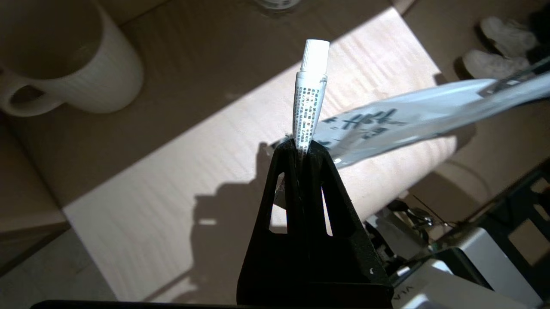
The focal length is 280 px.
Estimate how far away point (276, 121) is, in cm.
33.2
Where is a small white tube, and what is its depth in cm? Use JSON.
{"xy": [310, 89], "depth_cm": 10.9}
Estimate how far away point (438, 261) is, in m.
0.43
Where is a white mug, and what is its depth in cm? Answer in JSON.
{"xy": [64, 55], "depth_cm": 27.4}
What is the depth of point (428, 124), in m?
0.19
